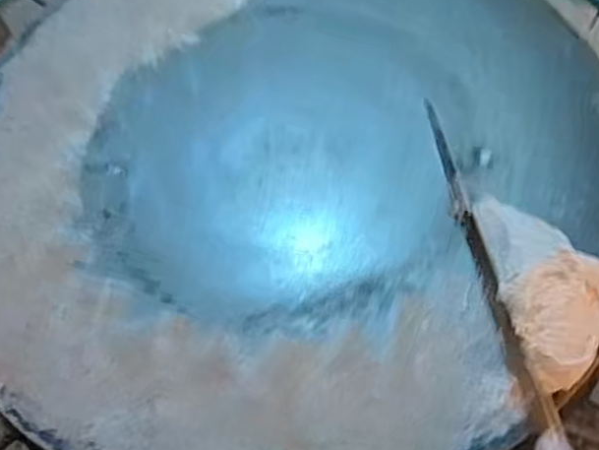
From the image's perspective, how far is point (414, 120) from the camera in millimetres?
636

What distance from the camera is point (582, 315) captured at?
1.560 ft

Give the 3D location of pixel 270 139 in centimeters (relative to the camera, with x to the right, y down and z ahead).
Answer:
(-2.5, -7.8, 64.0)

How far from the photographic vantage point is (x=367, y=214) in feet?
1.948

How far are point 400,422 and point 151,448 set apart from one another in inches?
7.60

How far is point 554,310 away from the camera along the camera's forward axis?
1.542ft

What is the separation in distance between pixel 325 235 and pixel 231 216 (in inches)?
3.35

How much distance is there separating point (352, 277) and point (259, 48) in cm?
27.1

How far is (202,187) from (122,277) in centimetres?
10.8

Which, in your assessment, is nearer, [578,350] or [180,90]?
[578,350]

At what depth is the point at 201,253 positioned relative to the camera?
0.582 m

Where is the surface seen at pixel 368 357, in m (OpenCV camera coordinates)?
(0.055, 0.107, 0.521)

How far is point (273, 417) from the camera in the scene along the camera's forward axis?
1.648 ft

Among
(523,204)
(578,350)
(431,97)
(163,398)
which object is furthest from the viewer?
(431,97)

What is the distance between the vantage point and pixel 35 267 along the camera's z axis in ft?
1.920

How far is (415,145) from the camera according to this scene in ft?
2.044

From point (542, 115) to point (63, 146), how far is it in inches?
17.71

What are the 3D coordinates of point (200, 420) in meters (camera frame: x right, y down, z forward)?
(-0.077, 0.153, 0.510)

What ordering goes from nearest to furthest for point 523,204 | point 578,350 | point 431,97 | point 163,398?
point 578,350 < point 163,398 < point 523,204 < point 431,97

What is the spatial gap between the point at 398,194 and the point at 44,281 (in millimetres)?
315

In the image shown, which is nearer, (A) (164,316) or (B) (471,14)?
(A) (164,316)

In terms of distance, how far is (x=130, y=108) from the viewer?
26.54 inches

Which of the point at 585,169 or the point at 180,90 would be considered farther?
the point at 180,90
